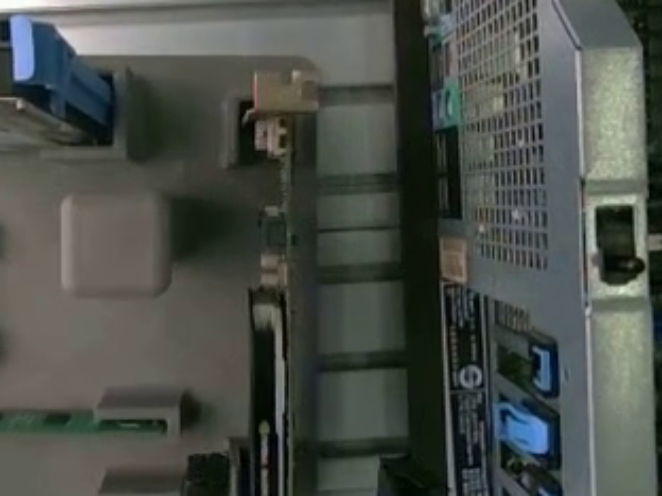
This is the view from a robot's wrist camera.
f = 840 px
range the point at (399, 20) to the gpu at (268, 431): 180 mm.
range to the gpu at (268, 431): 297 mm.
the point at (399, 20)/the point at (143, 272) closer to camera: The point at (143, 272).
line length the point at (126, 153) to the point at (601, 405): 198 mm.
measured depth of the point at (440, 43): 340 mm.
camera distance the point at (126, 153) minus the point at (601, 405): 107 mm.
estimated depth of the point at (11, 463): 360 mm.
